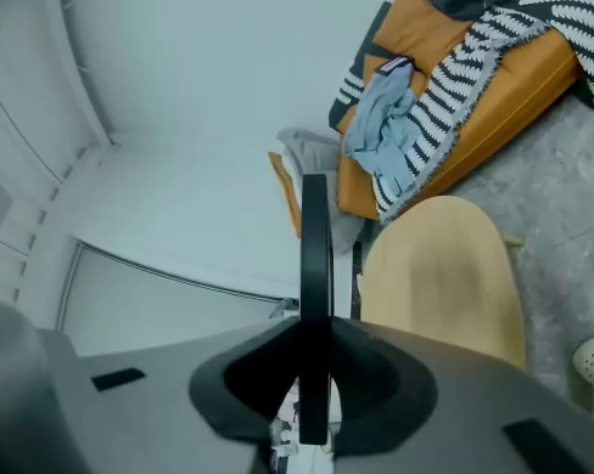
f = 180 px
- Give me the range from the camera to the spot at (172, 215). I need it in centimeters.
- It's 124.7 centimeters away.
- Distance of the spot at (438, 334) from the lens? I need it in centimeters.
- Roughly 28.6 centimeters from the viewpoint.
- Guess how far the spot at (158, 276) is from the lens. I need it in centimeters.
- The camera is 130.2 centimeters from the spot at (158, 276).
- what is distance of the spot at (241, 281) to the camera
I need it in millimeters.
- Estimated at 1224 millimeters.
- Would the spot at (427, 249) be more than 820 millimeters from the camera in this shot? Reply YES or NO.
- NO
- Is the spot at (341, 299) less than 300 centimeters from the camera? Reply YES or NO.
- YES
